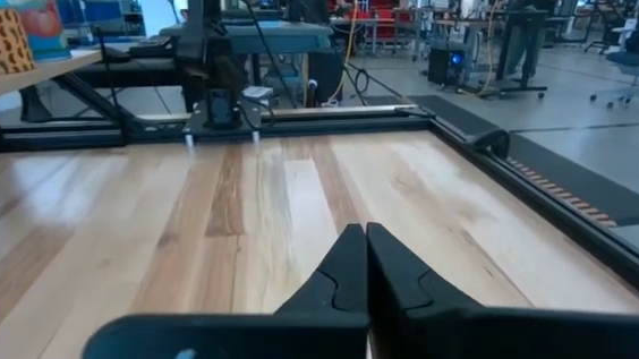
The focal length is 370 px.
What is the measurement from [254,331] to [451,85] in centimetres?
500.8

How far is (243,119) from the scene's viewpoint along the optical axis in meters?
0.63

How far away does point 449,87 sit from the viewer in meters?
4.62

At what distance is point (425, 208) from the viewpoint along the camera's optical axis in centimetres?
41.8

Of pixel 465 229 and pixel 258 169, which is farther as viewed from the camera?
pixel 258 169

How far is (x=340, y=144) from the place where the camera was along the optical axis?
0.60m

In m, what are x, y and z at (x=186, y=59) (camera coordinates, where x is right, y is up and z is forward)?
(-0.200, 0.181, 0.554)

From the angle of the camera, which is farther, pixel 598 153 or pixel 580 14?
pixel 580 14

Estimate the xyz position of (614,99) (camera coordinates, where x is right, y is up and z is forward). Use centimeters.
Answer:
(334.6, 91.3, 406.6)

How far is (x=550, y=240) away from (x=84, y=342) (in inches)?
16.12

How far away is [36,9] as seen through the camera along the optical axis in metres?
0.41

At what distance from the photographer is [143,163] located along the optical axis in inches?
20.99

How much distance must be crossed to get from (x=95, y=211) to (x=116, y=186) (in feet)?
0.20

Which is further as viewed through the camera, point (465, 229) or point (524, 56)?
point (524, 56)

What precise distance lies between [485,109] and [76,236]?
13.148 feet

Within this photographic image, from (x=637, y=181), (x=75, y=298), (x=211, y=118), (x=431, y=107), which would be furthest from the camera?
(x=431, y=107)

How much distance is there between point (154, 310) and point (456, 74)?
4.88 metres

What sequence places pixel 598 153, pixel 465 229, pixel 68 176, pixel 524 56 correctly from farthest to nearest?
pixel 524 56
pixel 598 153
pixel 68 176
pixel 465 229

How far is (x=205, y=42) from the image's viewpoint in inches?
21.12

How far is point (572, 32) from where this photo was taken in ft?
16.39

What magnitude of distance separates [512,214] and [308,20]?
1.19 meters

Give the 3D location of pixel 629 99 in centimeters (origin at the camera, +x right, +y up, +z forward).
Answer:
(343.7, 89.4, 397.6)

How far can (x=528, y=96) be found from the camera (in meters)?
4.24
